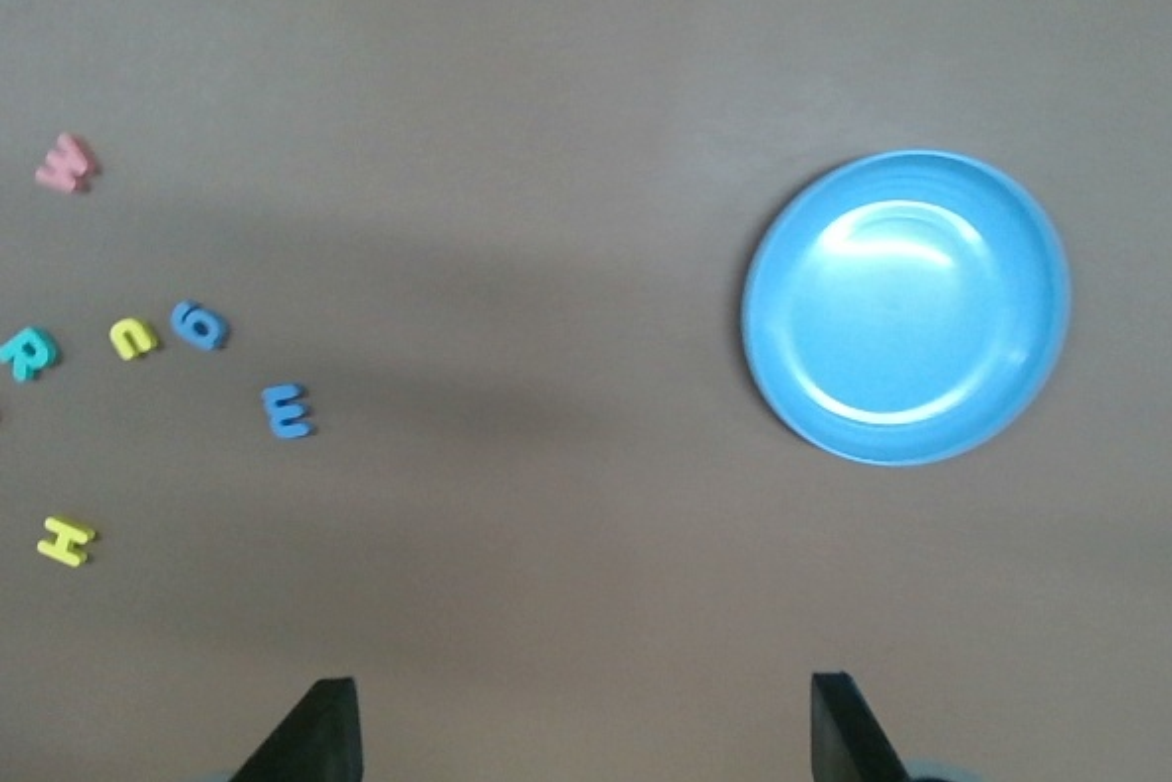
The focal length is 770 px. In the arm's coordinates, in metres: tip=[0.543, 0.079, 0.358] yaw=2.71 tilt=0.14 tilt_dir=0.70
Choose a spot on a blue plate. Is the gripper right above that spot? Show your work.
Blue plate: pixel (907, 290)
Where the gripper would land: (646, 368)
Gap right in the picture ≈ 0.168 m
Gap up in the picture ≈ 0.052 m
Picture right, in the arm's axes = (cos(yaw), sin(yaw)) = (cos(2.71), sin(2.71)) = (-0.908, 0.418)
Picture up, in the arm's axes = (-sin(yaw), cos(yaw)) = (-0.418, -0.908)
Move = gap right × picture right + gap up × picture up = 0.168 × (-0.908, 0.418) + 0.052 × (-0.418, -0.908) = (-0.174, 0.023) m
Target = tip + move = (0.543, 0.079) + (-0.174, 0.023) = (0.369, 0.102) m
Length of the move = √((-0.174)² + 0.023²) = 0.176 m
Lined up (within 0.02 m)? 0.176 ≥ 0.02, so no
